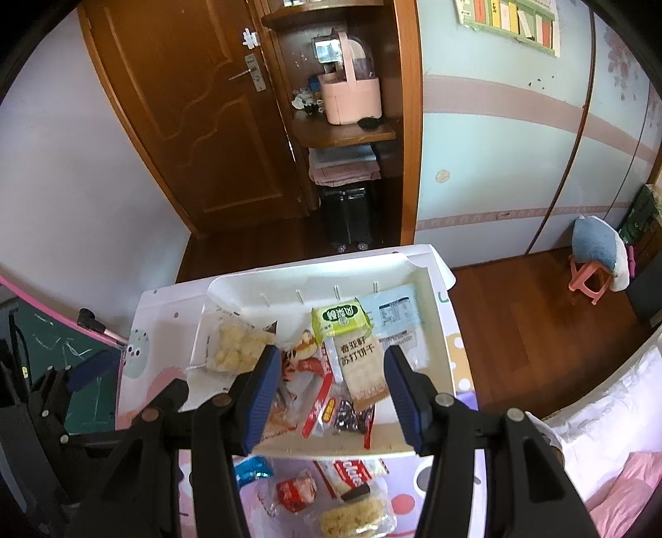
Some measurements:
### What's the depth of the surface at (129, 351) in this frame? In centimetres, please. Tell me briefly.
The surface at (129, 351) has a depth from the camera of 41.6 cm.

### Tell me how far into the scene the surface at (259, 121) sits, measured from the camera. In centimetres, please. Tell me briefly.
The surface at (259, 121) has a depth from the camera of 98.3 cm.

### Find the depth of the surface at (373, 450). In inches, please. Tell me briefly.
The surface at (373, 450) appears at a camera distance of 9.5 in.

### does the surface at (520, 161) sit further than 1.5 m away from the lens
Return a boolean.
False

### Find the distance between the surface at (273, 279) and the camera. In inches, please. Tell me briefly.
From the lens, the surface at (273, 279) is about 14.3 in away.

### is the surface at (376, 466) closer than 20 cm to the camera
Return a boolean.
False

